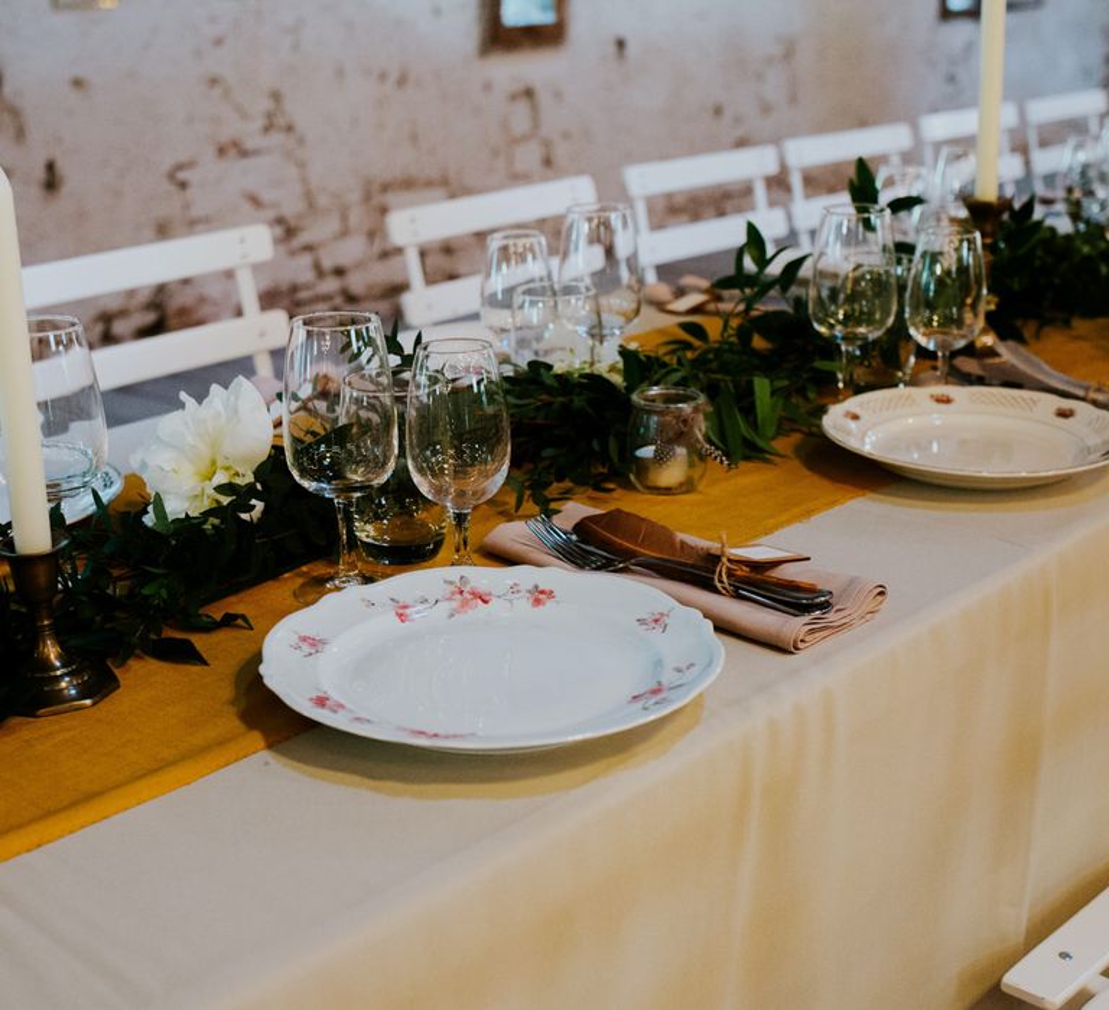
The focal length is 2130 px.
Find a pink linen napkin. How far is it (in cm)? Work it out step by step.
Location: (714, 603)
Edge pixels: (485, 537), (870, 618)
Span in pixels = sqrt((870 - 485)^2 + (618 - 537)^2) = 393 px
True span ≈ 23.2 cm
Depth = focal length * true span / span in pixels = 2130 * 23.2 / 393 = 125.7 cm
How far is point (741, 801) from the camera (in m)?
1.169
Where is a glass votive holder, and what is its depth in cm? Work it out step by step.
Location: (667, 439)
Edge pixels: (666, 494), (667, 385)
Span in pixels = sqrt((667 - 666)^2 + (494 - 385)^2) = 109 px
True span ≈ 7.4 cm
Depth = focal length * true span / span in pixels = 2130 * 7.4 / 109 = 144.6 cm
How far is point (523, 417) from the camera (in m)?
1.510
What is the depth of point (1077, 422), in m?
1.569
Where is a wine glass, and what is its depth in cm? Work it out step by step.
Location: (337, 422)
Edge pixels: (337, 312), (340, 586)
Span in pixels = sqrt((340 - 337)^2 + (586 - 312)^2) = 274 px
True span ≈ 16.2 cm
Depth = focal length * true span / span in pixels = 2130 * 16.2 / 274 = 125.9 cm
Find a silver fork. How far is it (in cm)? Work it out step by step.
Location: (670, 570)
Edge pixels: (526, 524), (829, 608)
Span in pixels = sqrt((829 - 526)^2 + (608 - 524)^2) = 314 px
True span ≈ 19.5 cm
Depth = focal length * true span / span in pixels = 2130 * 19.5 / 314 = 132.3 cm
